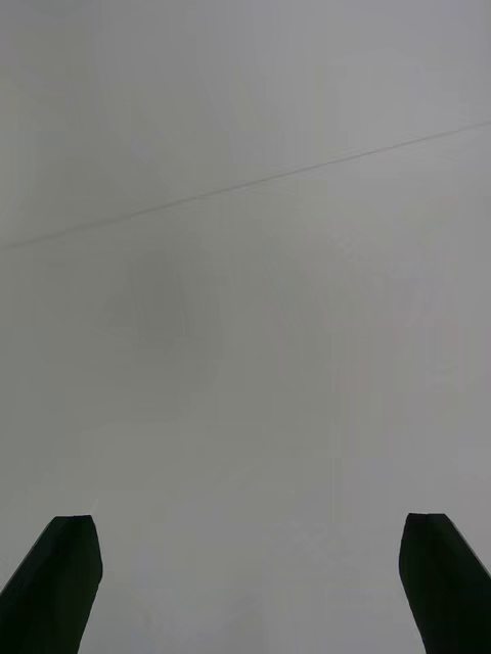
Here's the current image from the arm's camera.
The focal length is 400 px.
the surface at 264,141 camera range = 29.0 centimetres
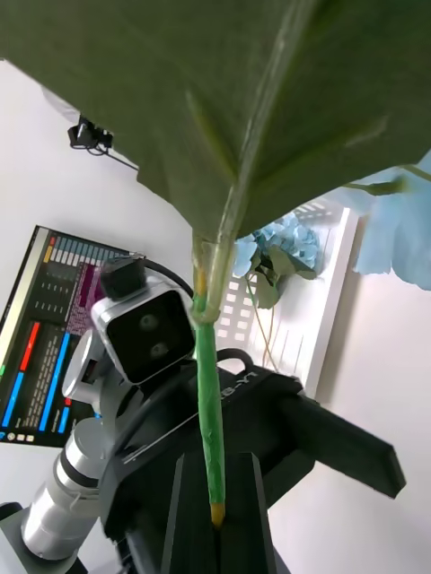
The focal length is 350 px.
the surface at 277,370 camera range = 61.3 centimetres
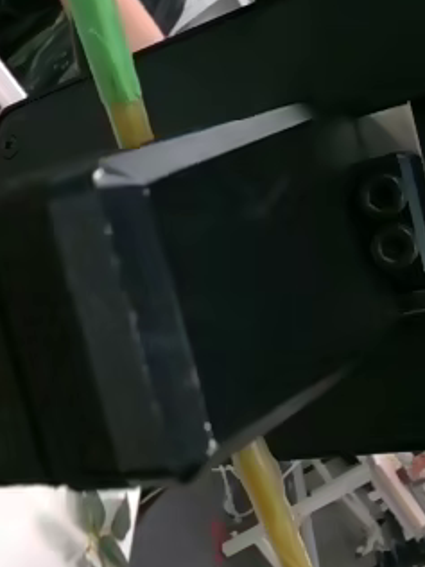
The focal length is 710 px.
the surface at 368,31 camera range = 9.2 centimetres
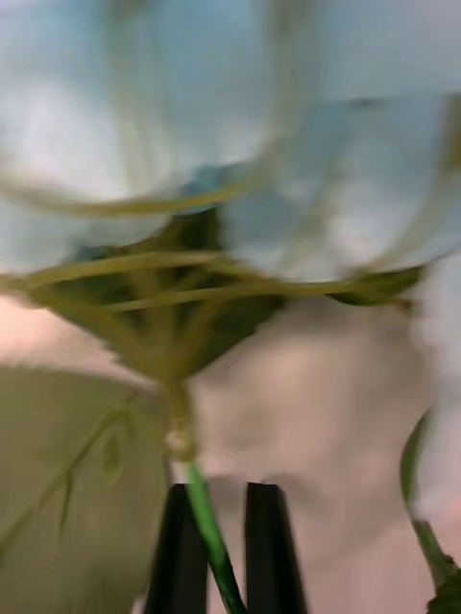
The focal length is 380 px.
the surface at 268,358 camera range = 11.3 centimetres
